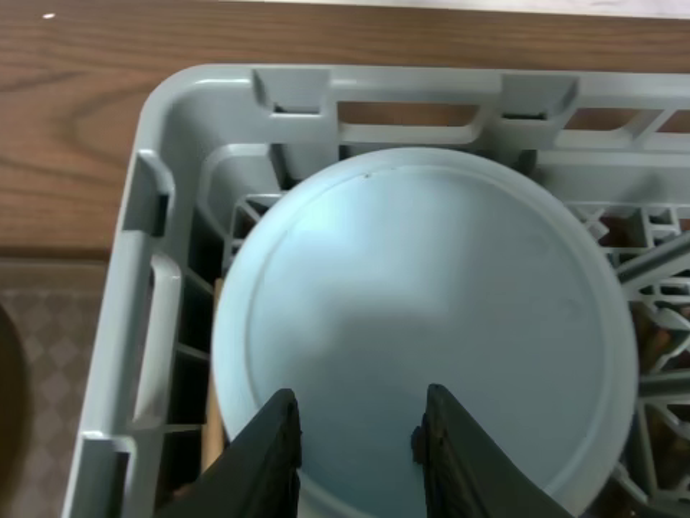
Input: Can you see whether the surface at column 607, row 131 or the surface at column 427, row 43 is farther from the camera?
Output: the surface at column 427, row 43
